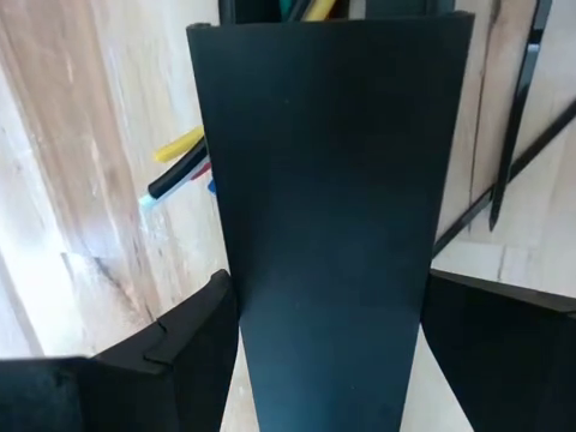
<question>Depth to the spot at (x=166, y=51), please. Measure in centimeters. No need to be exact.</question>
<answer>14 centimeters.</answer>
<question>depth of the spot at (x=45, y=289) relative to the spot at (x=136, y=199), how much more
Measure in centimeters. No need to be exact.</question>
<answer>5 centimeters.</answer>
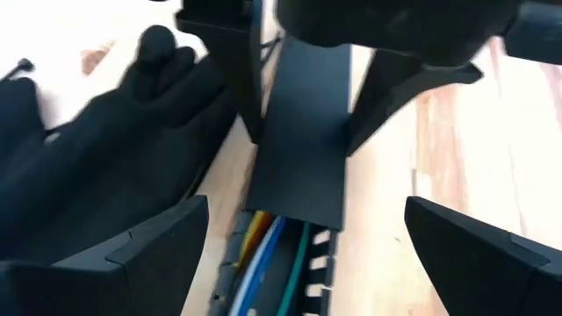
<question>Depth to the spot at (x=44, y=19), please. Measure in centimeters. No need to be exact.</question>
<answer>20 centimeters.</answer>
<question>depth of the spot at (x=521, y=69) relative to the spot at (x=202, y=165), how much more
Measure in centimeters. No need to be exact.</question>
<answer>18 centimeters.</answer>
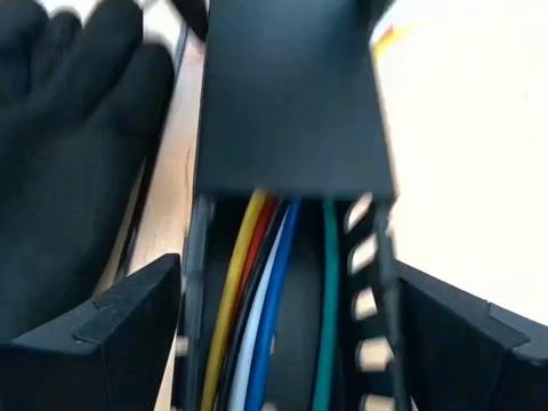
<question>Depth to the spot at (x=86, y=144), please. Measure in centimeters. No need to be exact.</question>
<answer>13 centimeters.</answer>
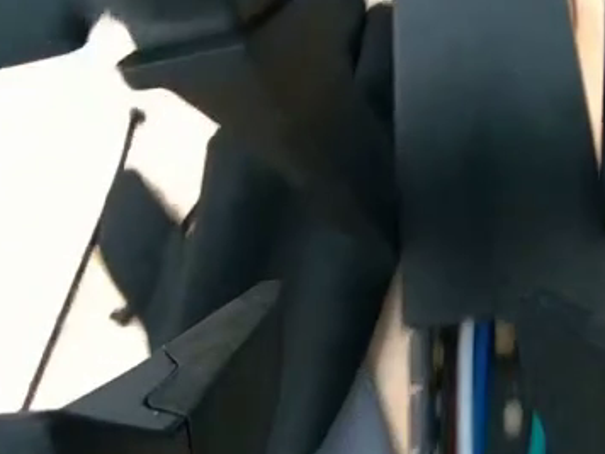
<question>Depth to the spot at (x=532, y=73), please. Measure in centimeters. No need to be exact.</question>
<answer>17 centimeters.</answer>
